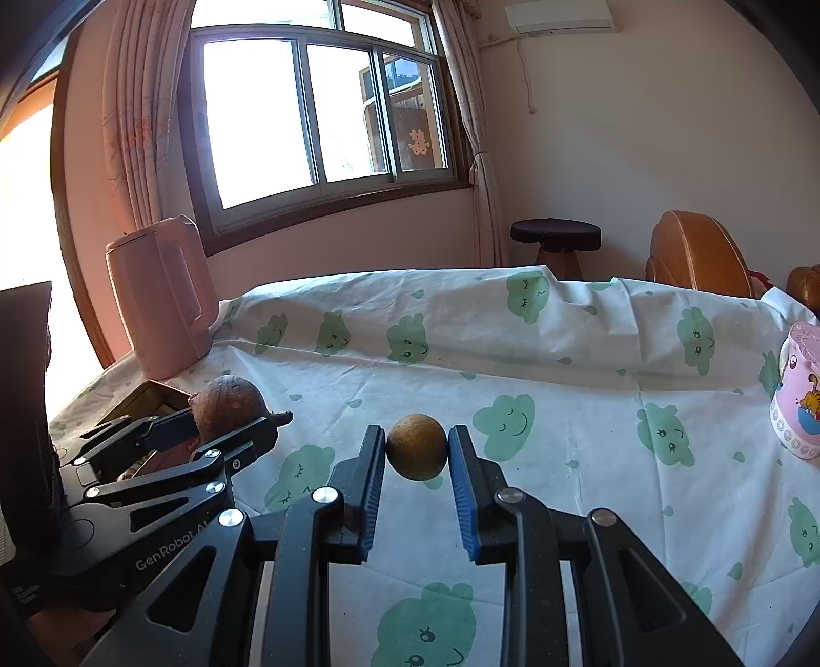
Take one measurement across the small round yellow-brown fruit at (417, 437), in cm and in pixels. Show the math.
Physical size ≈ 2.6 cm
Edges: (417, 414), (417, 480)
Size in the image = 480 - 414 = 66 px
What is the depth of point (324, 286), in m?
0.372
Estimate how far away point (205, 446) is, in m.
0.116
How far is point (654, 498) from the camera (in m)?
0.132
